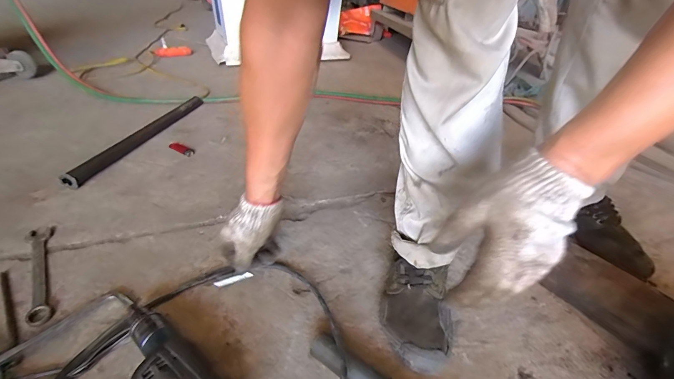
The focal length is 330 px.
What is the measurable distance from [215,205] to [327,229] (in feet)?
0.802

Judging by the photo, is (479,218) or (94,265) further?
(94,265)

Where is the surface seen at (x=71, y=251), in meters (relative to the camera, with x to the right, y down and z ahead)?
(-0.468, 0.110, 0.575)

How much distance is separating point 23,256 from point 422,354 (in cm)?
67.5

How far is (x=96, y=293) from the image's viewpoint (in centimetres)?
51.1

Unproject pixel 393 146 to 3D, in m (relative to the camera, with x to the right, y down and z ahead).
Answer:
(0.167, -0.127, 0.958)

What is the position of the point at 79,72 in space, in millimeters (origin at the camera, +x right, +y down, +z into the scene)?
(-1007, -459, 1274)

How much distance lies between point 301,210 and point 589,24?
1.872 ft

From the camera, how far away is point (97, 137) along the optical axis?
2.876ft

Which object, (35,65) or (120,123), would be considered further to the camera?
(35,65)

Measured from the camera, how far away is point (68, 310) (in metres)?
0.483

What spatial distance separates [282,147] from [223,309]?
10.81 inches

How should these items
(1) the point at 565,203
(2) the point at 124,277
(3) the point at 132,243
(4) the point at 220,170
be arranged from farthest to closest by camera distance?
(4) the point at 220,170, (3) the point at 132,243, (2) the point at 124,277, (1) the point at 565,203

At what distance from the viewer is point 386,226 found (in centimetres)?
67.4

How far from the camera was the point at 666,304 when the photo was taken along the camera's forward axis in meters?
0.527

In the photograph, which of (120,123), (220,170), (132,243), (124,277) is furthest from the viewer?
(120,123)

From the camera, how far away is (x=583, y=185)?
0.890ft

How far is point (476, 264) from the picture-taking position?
11.60 inches

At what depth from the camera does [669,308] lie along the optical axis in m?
0.523

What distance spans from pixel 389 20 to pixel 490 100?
1854 mm

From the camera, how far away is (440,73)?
36.0cm

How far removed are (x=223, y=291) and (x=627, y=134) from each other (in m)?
0.536

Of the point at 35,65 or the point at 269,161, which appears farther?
the point at 35,65
